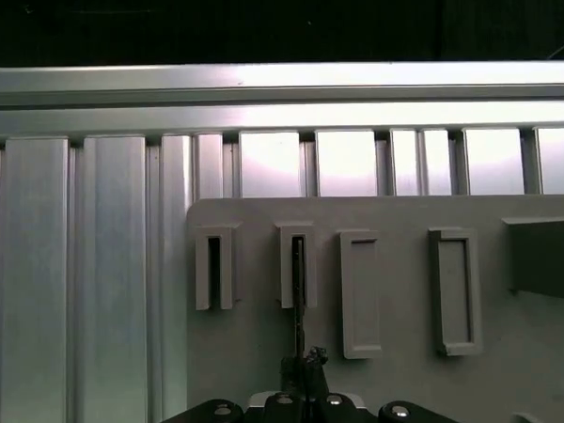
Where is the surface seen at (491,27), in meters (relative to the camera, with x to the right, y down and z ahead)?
(0.591, -0.520, 1.056)

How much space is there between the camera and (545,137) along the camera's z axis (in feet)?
0.66

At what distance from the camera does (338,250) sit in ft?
0.58

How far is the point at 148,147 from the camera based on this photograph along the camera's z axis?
0.620ft

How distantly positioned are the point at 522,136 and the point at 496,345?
0.11m

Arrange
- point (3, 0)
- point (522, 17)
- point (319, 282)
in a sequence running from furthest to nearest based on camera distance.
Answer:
point (522, 17), point (3, 0), point (319, 282)

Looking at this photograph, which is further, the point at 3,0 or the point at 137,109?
the point at 3,0

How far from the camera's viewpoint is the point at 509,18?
3.494 ft

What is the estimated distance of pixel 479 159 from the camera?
0.20 m

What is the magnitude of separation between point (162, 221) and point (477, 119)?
0.570 feet

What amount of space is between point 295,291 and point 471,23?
1.17 m

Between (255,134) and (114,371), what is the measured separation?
13.7 centimetres

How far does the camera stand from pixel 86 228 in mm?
183

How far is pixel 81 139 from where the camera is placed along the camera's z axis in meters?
0.19

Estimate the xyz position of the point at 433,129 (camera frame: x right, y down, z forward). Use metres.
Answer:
(0.081, -0.044, 0.199)

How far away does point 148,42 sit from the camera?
3.195 ft

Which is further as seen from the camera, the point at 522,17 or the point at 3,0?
the point at 522,17

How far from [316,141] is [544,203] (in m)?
0.12

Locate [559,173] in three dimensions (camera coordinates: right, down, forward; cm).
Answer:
(14.9, -2.0, 20.1)

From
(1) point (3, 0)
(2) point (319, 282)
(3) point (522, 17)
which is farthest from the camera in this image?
(3) point (522, 17)

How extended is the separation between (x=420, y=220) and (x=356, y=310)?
0.06m

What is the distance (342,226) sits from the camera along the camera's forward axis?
0.18 metres
